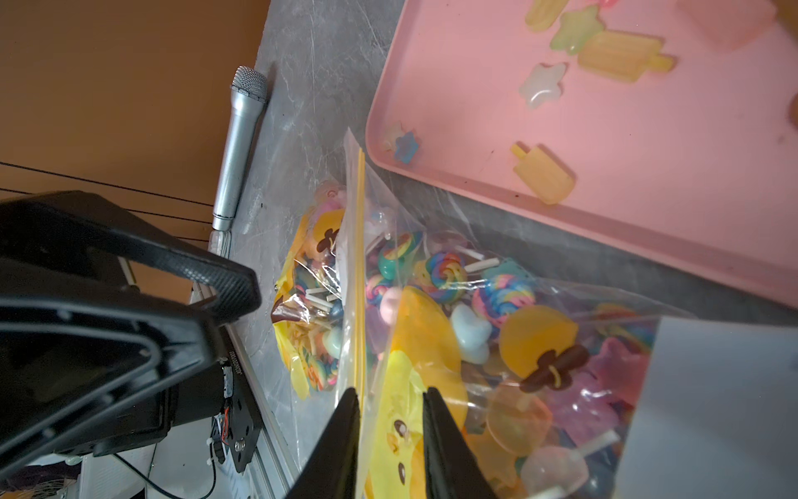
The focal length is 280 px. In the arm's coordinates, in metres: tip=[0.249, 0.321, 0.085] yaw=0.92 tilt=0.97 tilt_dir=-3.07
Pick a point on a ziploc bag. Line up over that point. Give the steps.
Ziploc bag: pixel (533, 350)
Spot straight below the gripper: (446, 384)
Offset right in the image: about 0.034 m
Offset up in the image: about 0.016 m
Image right, in the arm's axes = (cos(yaw), sin(yaw)) = (cos(0.92), sin(0.92)) = (0.606, 0.796)
Image up, in the arm's axes = (-sin(yaw), cos(yaw)) = (-0.796, 0.606)
Move = offset right * image right + offset up * image up = 0.034 * (0.606, 0.796) + 0.016 * (-0.796, 0.606) = (0.008, 0.037) m
New position = tip + move = (0.249, 0.321) + (0.008, 0.037) = (0.257, 0.358) m
Distance to move = sqrt(0.008^2 + 0.037^2) = 0.038 m
Lined up already (within 0.02 m)? 0.038 >= 0.02, so no
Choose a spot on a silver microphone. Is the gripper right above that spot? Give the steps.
Silver microphone: pixel (247, 94)
Spot straight below the gripper: (446, 384)
Offset right in the image: about -0.313 m
Offset up in the image: about 0.299 m
Image right, in the arm's axes = (cos(yaw), sin(yaw)) = (cos(0.92), sin(0.92)) = (0.606, 0.796)
Image up, in the arm's axes = (-sin(yaw), cos(yaw)) = (-0.796, 0.606)
Move = offset right * image right + offset up * image up = -0.313 * (0.606, 0.796) + 0.299 * (-0.796, 0.606) = (-0.428, -0.068) m
New position = tip + move = (0.249, 0.321) + (-0.428, -0.068) = (-0.179, 0.253) m
Distance to move = sqrt((-0.428)^2 + (-0.068)^2) = 0.433 m
Lined up (within 0.02 m)? 0.433 >= 0.02, so no
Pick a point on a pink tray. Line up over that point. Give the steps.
Pink tray: pixel (677, 148)
Spot straight below the gripper: (446, 384)
Offset right in the image: about 0.082 m
Offset up in the image: about 0.086 m
Image right, in the arm's axes = (cos(yaw), sin(yaw)) = (cos(0.92), sin(0.92)) = (0.606, 0.796)
Image up, in the arm's axes = (-sin(yaw), cos(yaw)) = (-0.796, 0.606)
Move = offset right * image right + offset up * image up = 0.082 * (0.606, 0.796) + 0.086 * (-0.796, 0.606) = (-0.019, 0.117) m
New position = tip + move = (0.249, 0.321) + (-0.019, 0.117) = (0.230, 0.438) m
Distance to move = sqrt((-0.019)^2 + 0.117^2) = 0.119 m
Lined up already (within 0.02 m)? 0.119 >= 0.02, so no
